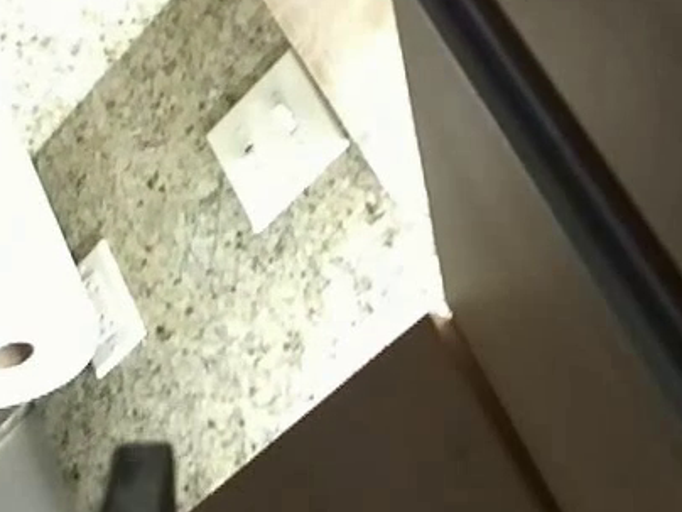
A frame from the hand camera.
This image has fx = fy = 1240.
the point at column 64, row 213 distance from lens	49.9 in
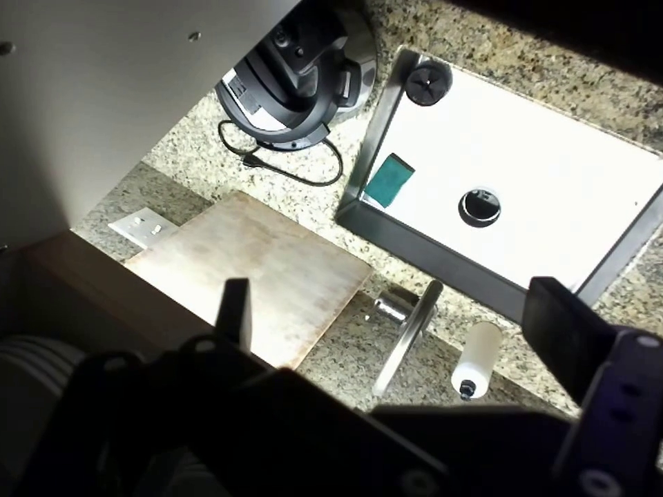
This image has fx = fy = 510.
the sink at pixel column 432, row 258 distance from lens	46.2 in
